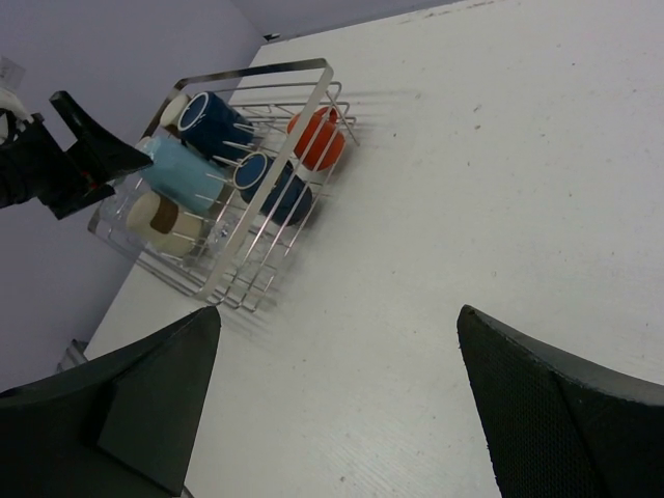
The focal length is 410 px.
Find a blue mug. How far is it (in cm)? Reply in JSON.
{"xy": [205, 125], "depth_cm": 59.5}
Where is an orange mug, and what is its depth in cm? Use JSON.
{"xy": [328, 132], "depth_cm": 48.7}
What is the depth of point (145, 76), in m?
0.74
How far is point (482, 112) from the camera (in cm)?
44.2
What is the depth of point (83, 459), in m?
0.07
